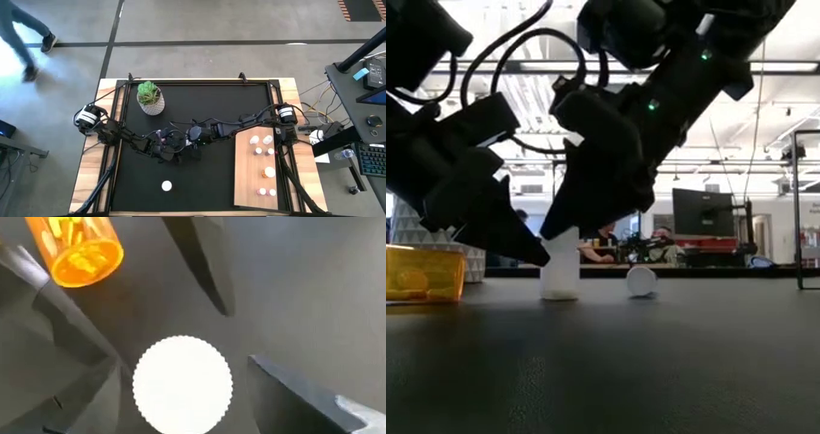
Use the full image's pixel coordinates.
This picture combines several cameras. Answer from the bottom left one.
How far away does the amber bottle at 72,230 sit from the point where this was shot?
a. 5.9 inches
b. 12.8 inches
a
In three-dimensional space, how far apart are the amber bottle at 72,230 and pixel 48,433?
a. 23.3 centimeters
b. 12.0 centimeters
b
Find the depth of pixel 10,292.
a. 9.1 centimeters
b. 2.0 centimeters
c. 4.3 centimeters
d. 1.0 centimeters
a
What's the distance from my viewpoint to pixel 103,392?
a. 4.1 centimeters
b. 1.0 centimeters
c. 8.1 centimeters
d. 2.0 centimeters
c
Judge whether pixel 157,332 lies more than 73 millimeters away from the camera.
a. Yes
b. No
a
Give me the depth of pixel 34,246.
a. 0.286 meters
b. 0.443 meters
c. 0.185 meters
c
